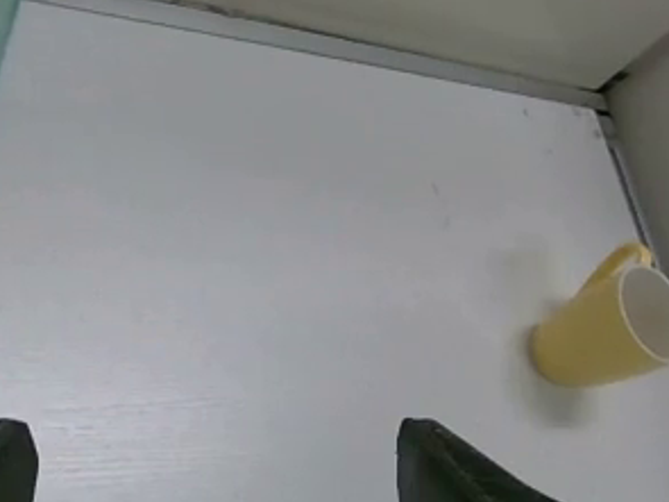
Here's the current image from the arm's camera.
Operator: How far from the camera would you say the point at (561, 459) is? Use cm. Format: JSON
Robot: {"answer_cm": 71.7}
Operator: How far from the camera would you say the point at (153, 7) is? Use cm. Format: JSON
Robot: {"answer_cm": 68.3}
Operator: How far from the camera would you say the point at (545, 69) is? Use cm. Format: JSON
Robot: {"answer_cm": 96.1}
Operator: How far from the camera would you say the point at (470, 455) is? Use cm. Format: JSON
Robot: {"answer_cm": 12.1}
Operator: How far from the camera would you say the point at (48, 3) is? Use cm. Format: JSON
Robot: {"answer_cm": 62.6}
